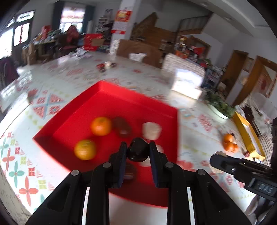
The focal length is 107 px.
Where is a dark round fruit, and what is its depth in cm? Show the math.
Pixel: (137, 151)
Edge pixels: (137, 162), (139, 137)
Size in pixels = sqrt((139 - 137)^2 + (162 - 137)^2) = 25 px
Actual size ≈ 2.8 cm
Distance from the camera = focal length * actual size / size in pixels = 107 * 2.8 / 25 = 12.0 cm
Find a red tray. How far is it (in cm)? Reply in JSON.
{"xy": [138, 103], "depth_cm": 28.9}
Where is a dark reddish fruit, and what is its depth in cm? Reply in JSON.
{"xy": [122, 127], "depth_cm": 18.9}
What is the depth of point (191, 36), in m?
3.03
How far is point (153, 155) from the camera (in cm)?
9.2
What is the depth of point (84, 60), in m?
0.49
